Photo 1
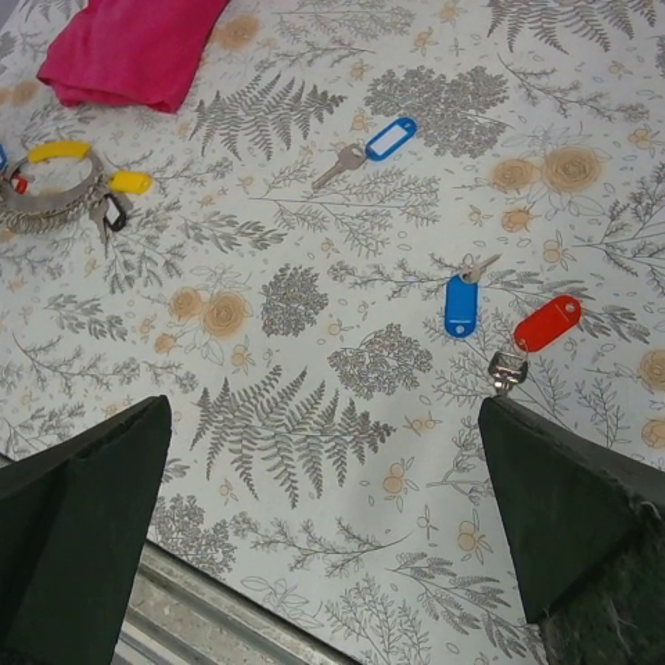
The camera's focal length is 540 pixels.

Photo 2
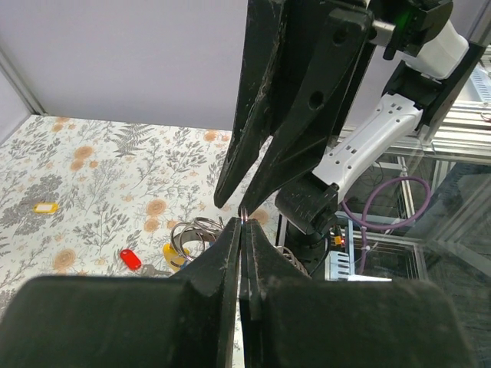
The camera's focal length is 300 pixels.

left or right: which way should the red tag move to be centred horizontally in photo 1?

left

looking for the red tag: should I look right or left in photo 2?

left

